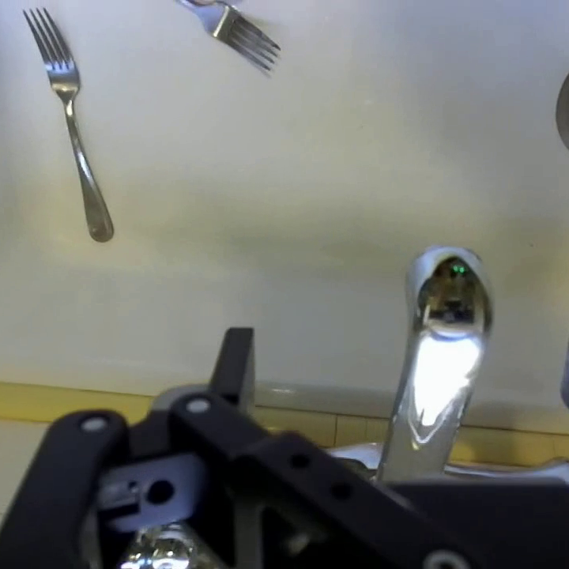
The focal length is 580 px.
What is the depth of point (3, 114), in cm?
51.9
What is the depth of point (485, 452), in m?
0.474
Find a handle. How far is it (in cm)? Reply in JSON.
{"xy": [98, 216], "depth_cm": 57.6}
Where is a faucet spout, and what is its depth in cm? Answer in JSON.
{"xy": [449, 299], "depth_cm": 19.7}
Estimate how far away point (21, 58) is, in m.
0.510
